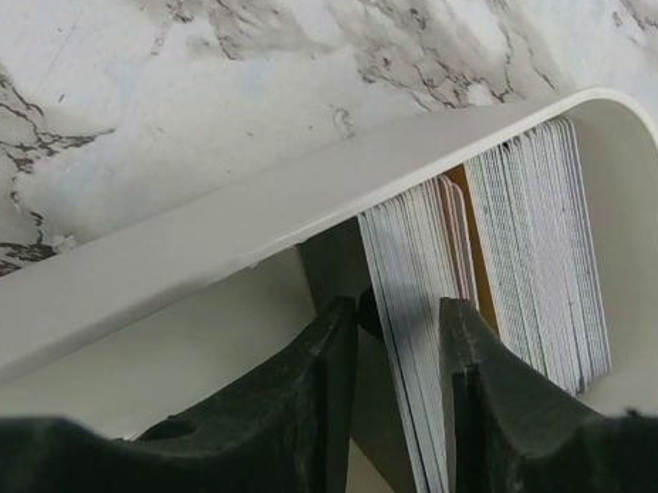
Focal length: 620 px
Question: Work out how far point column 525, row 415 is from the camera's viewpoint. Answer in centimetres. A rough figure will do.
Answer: 7 centimetres

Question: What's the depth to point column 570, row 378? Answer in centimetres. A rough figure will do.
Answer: 18 centimetres

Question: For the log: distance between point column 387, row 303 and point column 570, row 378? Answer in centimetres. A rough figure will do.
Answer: 7 centimetres

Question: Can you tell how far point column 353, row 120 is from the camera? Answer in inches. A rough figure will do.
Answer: 8 inches

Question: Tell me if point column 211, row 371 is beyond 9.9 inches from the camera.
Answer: no

